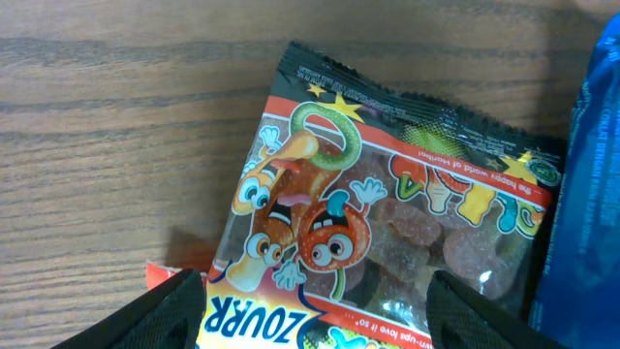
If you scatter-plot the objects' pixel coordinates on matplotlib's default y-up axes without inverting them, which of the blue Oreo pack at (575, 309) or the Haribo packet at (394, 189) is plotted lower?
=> The Haribo packet.
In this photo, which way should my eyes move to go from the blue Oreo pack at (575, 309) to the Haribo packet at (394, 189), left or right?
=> Left.
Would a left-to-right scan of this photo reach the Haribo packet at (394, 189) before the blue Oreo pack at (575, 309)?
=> Yes.
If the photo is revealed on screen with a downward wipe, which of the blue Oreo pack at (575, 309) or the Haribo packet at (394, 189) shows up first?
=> The Haribo packet.
